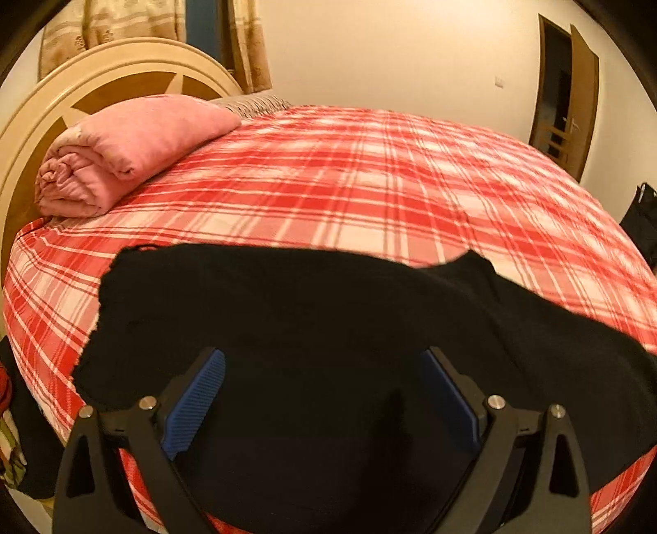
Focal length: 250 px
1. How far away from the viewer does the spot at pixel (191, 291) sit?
Approx. 6.5 in.
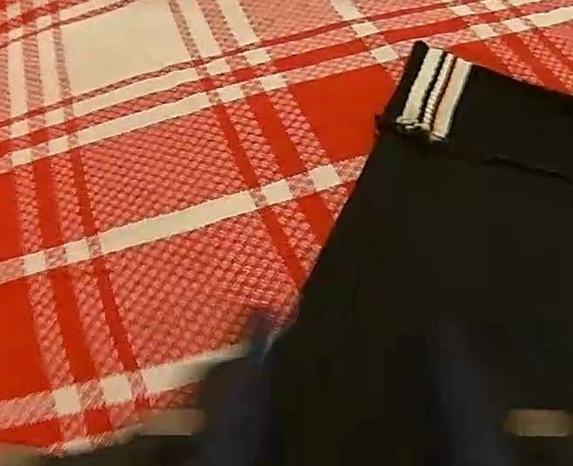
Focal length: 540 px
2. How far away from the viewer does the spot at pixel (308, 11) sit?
Approx. 6.6 in.
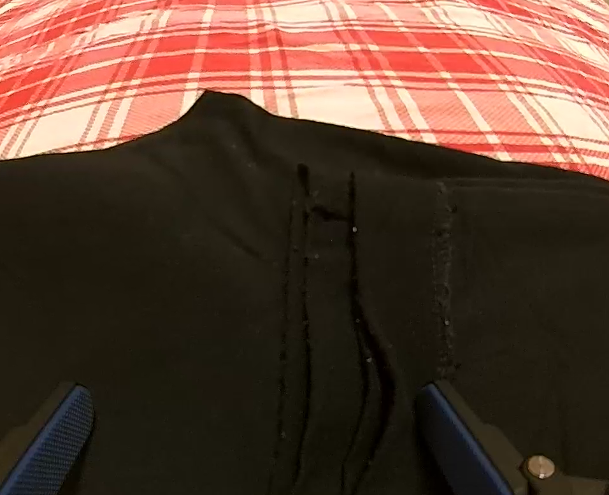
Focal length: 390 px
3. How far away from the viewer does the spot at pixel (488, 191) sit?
Approx. 6.1 in.
